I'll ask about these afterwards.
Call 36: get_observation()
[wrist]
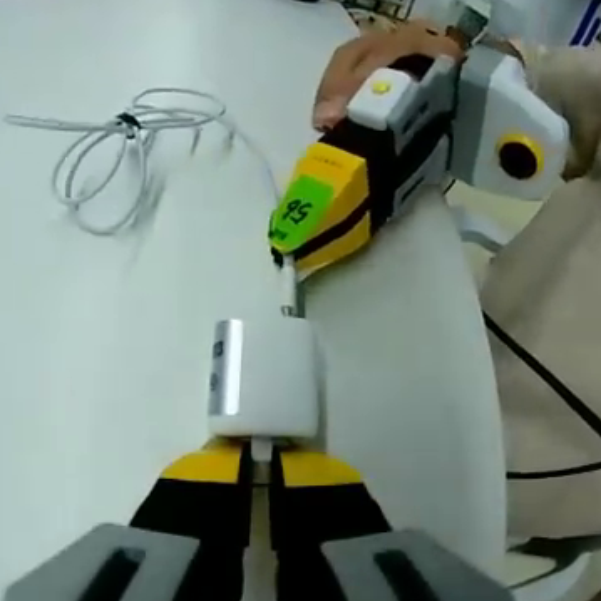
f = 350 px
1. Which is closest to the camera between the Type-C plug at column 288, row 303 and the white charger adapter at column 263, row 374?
white charger adapter
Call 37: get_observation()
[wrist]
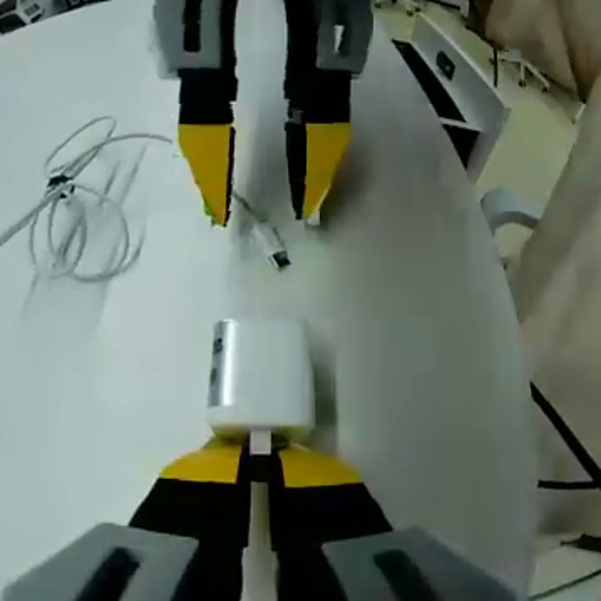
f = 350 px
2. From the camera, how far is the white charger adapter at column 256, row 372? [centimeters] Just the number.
10.7
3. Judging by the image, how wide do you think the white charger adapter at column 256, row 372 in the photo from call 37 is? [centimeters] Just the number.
3.3
